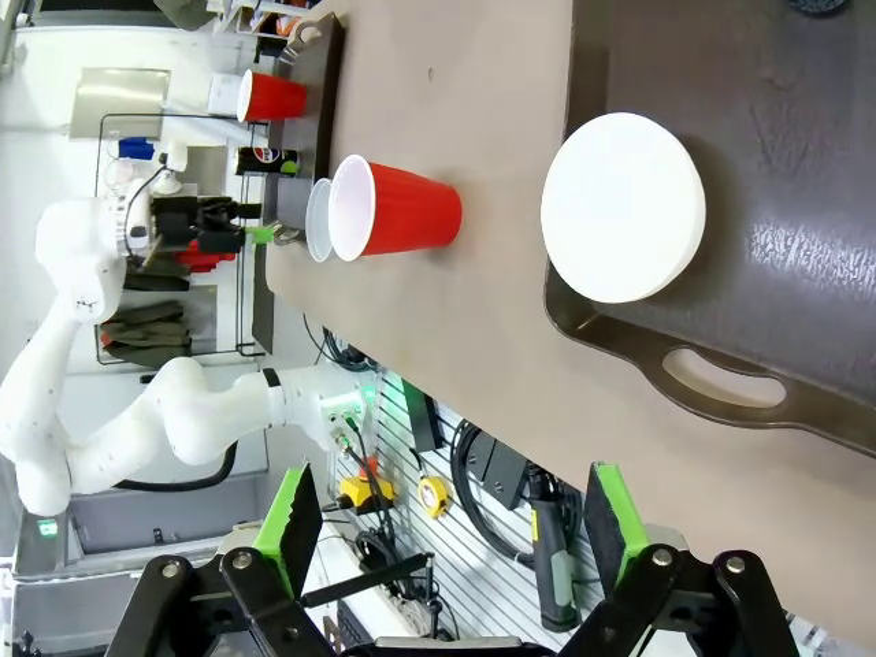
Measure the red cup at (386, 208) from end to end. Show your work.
Real size ≈ 13.2 cm
Edges: (329, 208), (460, 208)
Apparent size = 460 − 329 = 131 px
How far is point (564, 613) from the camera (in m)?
0.54
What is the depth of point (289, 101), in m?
0.79
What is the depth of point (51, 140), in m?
2.70
